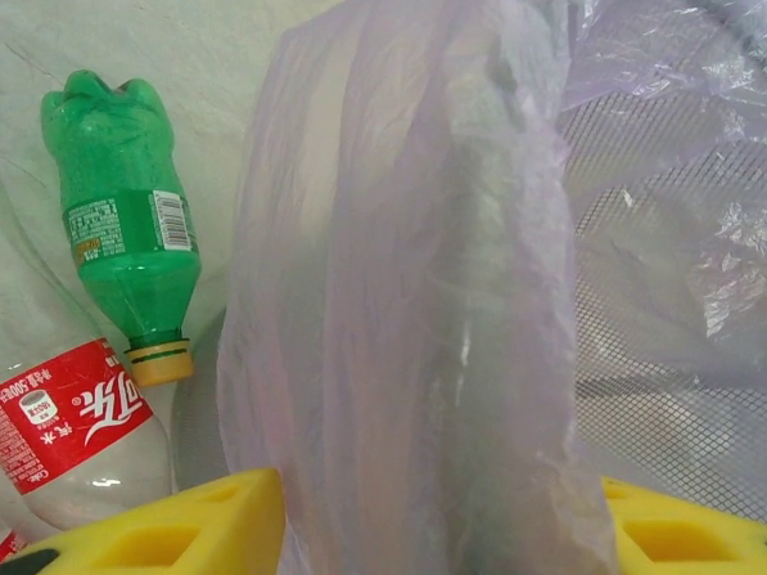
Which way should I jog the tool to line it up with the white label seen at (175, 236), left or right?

left

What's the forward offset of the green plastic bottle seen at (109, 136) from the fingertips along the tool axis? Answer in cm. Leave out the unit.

20.6

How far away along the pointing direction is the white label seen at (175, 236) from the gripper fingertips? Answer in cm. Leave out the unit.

18.5

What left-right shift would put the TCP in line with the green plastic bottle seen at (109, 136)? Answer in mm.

155 to the left

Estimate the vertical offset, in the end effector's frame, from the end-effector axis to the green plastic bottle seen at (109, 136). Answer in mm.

35 up

